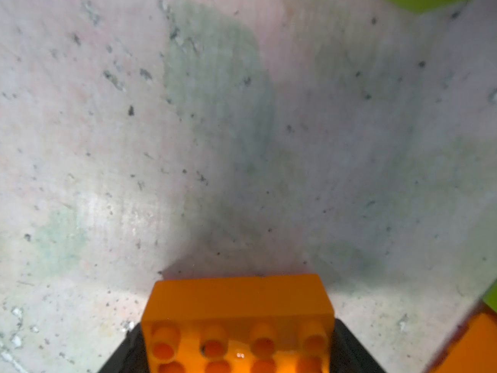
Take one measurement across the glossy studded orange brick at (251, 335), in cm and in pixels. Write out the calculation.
Physical size ≈ 6.0 cm
Edge pixels: (145, 340), (332, 332)
Apparent size = sqrt((332 - 145)^2 + (340 - 332)^2) = 187 px
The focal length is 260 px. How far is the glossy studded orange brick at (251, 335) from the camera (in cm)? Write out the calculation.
Depth = focal length * physical size / apparent size = 260 * 6.0 / 187 = 8.3 cm
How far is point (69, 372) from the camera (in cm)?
12.2
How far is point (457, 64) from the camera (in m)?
0.08
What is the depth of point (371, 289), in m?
0.11
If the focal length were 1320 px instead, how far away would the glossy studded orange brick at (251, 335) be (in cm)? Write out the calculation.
Depth = focal length * physical size / apparent size = 1320 * 6.0 / 187 = 42.4 cm
